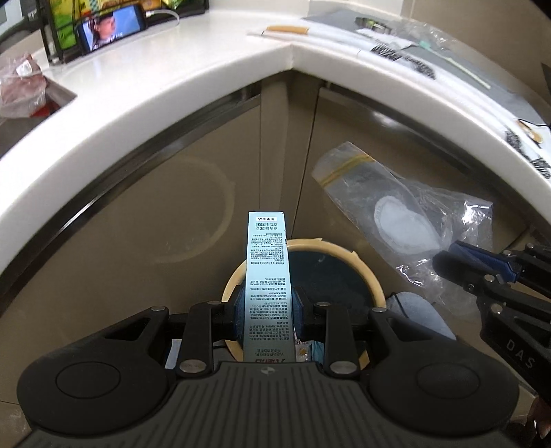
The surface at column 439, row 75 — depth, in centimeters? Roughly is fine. 21 centimeters.
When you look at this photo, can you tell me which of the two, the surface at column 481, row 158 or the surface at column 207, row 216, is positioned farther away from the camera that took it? The surface at column 207, row 216.
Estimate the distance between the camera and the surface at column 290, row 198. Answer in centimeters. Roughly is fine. 54 centimeters.
